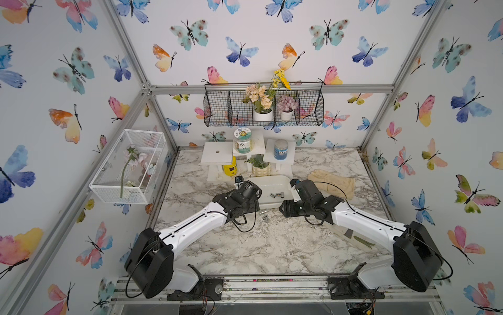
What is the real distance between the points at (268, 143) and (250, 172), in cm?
18.7
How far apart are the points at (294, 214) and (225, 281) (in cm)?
38.1
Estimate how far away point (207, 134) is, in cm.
120.3
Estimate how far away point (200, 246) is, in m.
0.862
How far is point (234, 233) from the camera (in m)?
0.899
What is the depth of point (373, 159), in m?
1.178
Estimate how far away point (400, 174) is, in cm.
94.3
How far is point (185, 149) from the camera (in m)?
1.253
